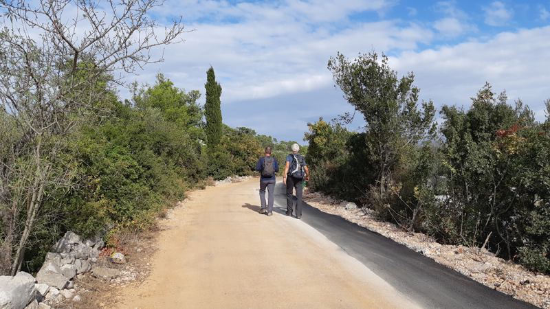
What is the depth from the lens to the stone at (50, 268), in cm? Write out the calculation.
Edges: (37, 275), (60, 272)
True size across the line of sight ≈ 31.7 cm
Apparent size = √((60 − 37)² + (275 − 272)²) = 23 px
Focal length ≈ 370 px
Depth = focal length × true size / apparent size = 370 × 31.7 / 23 = 510.0 cm
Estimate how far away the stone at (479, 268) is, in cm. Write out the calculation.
Edges: (470, 266), (491, 267)
True size across the line of sight ≈ 38.8 cm
Apparent size = √((491 − 470)² + (267 − 266)²) = 21 px
Depth = focal length × true size / apparent size = 370 × 38.8 / 21 = 683.6 cm
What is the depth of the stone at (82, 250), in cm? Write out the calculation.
Edges: (70, 251), (91, 251)
True size across the line of sight ≈ 31.8 cm
Apparent size = 91 − 70 = 21 px
Depth = focal length × true size / apparent size = 370 × 31.8 / 21 = 560.3 cm
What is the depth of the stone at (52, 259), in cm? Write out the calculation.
Edges: (46, 255), (61, 260)
True size across the line of sight ≈ 22.1 cm
Apparent size = √((61 − 46)² + (260 − 255)²) = 16 px
Depth = focal length × true size / apparent size = 370 × 22.1 / 16 = 511.1 cm
